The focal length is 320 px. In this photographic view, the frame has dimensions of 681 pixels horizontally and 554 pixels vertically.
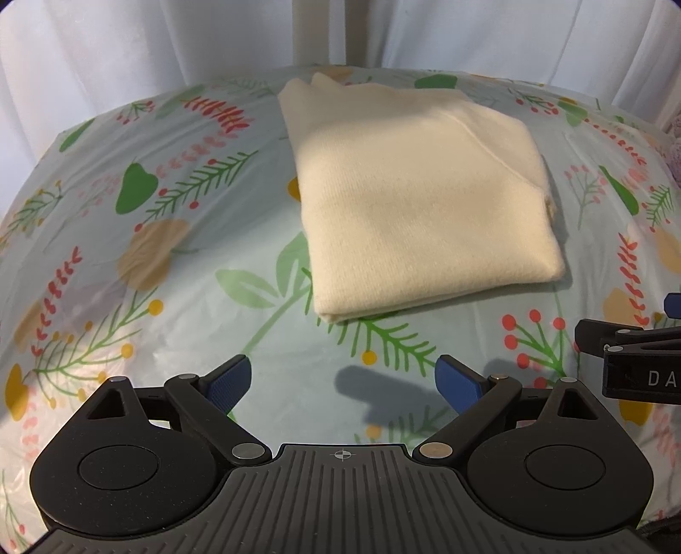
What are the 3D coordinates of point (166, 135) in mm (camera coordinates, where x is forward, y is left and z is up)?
(330, 222, 186)

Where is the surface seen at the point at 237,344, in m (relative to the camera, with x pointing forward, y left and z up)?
(0.211, 0.073, -0.044)

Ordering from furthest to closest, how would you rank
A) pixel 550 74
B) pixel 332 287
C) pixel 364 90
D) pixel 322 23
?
1. pixel 550 74
2. pixel 322 23
3. pixel 364 90
4. pixel 332 287

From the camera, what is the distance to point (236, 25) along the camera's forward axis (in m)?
0.329

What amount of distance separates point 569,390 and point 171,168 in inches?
14.90

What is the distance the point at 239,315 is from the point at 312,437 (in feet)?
0.327

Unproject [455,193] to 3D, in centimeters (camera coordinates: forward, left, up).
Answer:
(21.4, -8.2, 6.4)

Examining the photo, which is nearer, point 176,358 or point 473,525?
point 473,525

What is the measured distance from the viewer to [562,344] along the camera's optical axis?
0.649 feet

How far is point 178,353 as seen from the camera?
0.682 ft

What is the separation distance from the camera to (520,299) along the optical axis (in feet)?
0.715

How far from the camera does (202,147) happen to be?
31.4 cm

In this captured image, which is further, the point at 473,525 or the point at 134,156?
the point at 134,156

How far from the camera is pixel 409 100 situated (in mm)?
296

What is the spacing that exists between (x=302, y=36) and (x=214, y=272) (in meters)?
0.382

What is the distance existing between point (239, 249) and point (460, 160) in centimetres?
19.0

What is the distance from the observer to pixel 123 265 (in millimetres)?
244

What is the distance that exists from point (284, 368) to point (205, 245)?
5.01 inches

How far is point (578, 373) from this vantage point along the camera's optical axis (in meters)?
0.186

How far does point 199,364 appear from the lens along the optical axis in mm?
205

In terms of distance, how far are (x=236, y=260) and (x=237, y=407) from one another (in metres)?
0.114

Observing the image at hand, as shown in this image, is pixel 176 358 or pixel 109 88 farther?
pixel 109 88

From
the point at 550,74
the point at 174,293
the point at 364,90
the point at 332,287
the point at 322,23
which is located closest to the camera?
the point at 332,287
